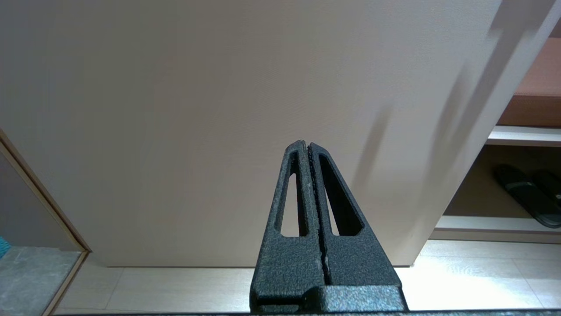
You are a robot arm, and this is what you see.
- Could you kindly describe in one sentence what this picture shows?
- A black two-fingered gripper points towards a large, plain beige panel that looks like a door, with pale flooring below it and open shelves to the right.
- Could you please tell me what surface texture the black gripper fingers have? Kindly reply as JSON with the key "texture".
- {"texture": "grainy, speckled"}
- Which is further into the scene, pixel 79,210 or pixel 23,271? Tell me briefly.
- Pixel 23,271 is the farther one.
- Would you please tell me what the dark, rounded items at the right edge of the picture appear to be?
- They appear to be a pair of dark slippers or shoes resting on a shelf.
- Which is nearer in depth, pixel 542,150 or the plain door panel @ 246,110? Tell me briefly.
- Closer: the plain door panel @ 246,110
